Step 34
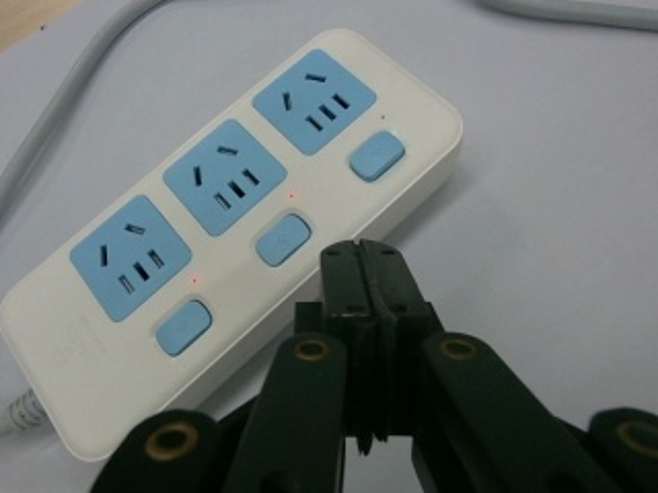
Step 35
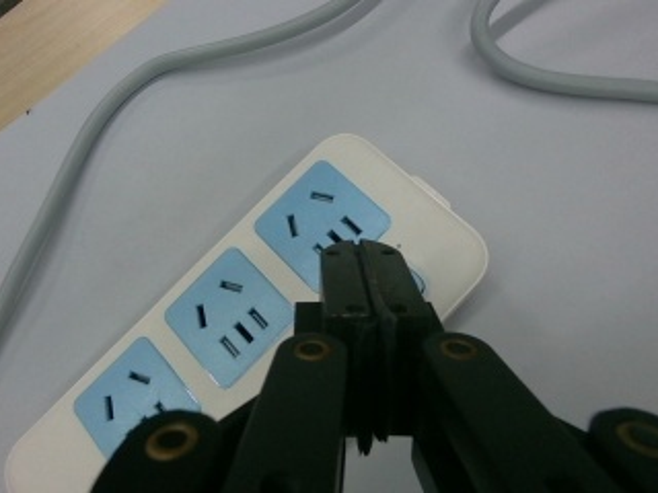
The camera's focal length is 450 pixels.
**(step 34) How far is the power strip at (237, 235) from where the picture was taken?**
Approximately 149mm.

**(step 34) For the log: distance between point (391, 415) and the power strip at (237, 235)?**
Estimated: 87mm.

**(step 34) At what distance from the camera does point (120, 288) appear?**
Looks like 148mm.

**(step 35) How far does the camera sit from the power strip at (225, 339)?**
Around 143mm.

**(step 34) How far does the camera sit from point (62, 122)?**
Around 212mm.

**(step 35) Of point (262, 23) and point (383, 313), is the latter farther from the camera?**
No

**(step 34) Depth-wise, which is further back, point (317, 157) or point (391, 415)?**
The farther one is point (317, 157).

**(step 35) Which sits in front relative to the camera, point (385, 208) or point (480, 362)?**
Point (480, 362), by the look of it.

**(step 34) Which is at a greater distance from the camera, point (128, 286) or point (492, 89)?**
That would be point (492, 89).

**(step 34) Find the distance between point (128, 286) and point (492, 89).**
Best guess: 162mm.

